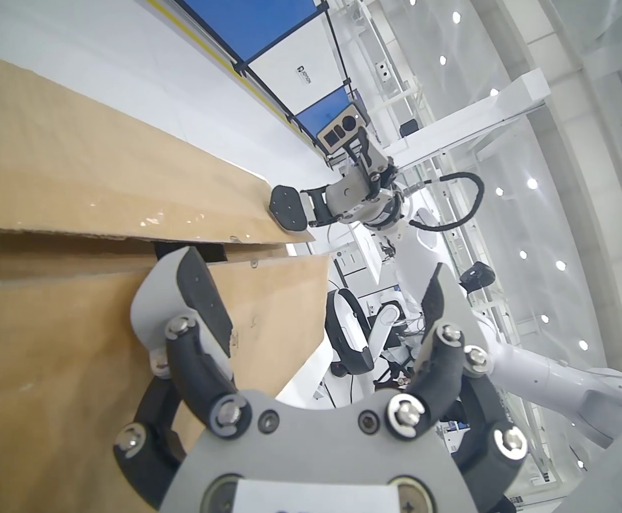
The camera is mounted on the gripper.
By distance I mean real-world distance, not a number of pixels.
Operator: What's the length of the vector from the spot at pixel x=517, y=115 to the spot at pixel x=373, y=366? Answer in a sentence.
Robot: The 3D distance between the spot at pixel x=517, y=115 and the spot at pixel x=373, y=366 comes to 7.61 meters.
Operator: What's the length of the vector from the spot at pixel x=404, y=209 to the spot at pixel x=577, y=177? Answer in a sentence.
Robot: The vector from the spot at pixel x=404, y=209 to the spot at pixel x=577, y=177 has a length of 8.33 meters.
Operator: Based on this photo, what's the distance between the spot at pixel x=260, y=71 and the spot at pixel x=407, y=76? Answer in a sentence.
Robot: From the spot at pixel x=260, y=71 to the spot at pixel x=407, y=76 it is 6.27 meters.
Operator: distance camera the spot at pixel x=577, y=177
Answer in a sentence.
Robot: The camera is separated from the spot at pixel x=577, y=177 by 5.16 meters.
